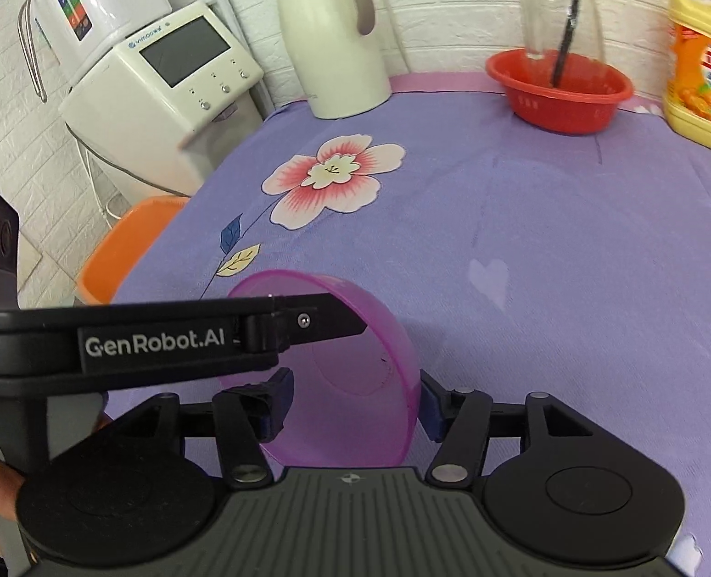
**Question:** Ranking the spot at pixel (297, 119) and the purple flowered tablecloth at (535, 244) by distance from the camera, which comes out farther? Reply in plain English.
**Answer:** I think the spot at pixel (297, 119).

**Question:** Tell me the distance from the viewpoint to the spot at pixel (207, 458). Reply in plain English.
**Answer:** About 192 millimetres from the camera.

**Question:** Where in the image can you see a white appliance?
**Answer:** (163, 74)

